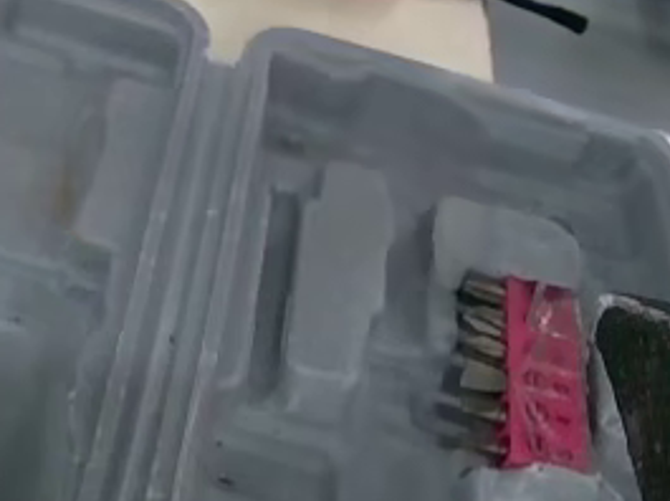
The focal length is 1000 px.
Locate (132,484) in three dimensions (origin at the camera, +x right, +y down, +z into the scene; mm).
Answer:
(-35, 40, 166)

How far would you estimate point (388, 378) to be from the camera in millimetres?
209

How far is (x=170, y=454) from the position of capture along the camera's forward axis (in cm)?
17.1

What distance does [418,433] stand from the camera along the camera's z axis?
0.203m

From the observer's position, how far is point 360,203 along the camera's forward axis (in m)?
0.230

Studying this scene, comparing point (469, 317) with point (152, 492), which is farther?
point (469, 317)

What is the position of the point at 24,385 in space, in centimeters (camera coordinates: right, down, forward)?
(-5.9, 2.6, 18.1)

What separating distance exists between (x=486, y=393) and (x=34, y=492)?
0.095m

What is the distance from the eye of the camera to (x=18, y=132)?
0.222m

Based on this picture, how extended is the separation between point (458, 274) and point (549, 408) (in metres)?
0.037

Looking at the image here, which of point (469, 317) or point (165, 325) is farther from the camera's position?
point (469, 317)

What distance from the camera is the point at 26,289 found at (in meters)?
0.195

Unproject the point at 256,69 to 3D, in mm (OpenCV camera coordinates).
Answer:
(-20, -44, 241)

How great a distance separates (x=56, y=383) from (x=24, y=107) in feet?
0.252

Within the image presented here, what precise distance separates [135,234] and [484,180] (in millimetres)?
95

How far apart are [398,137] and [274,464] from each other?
101 millimetres

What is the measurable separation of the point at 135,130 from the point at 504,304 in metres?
0.090

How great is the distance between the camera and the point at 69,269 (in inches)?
7.88

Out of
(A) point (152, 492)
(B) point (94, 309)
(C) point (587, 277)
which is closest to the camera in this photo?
(A) point (152, 492)

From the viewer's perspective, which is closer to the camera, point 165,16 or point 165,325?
point 165,325

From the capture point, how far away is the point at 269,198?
22.4 cm

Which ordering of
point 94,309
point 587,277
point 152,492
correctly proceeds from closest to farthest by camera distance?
1. point 152,492
2. point 94,309
3. point 587,277

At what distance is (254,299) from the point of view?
0.204 metres
